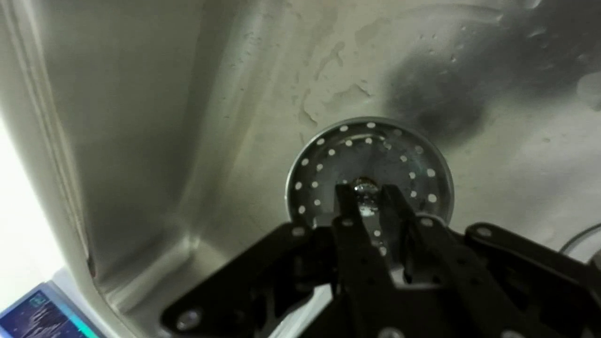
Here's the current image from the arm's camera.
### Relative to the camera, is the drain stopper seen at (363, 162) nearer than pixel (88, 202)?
yep

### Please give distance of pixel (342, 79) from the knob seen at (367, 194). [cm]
7.6 cm

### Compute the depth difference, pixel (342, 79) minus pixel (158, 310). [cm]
-14.6 cm

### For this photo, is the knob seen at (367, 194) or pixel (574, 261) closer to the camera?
pixel (574, 261)

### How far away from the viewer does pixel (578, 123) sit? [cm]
15.3 cm

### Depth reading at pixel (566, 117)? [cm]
15.5 cm

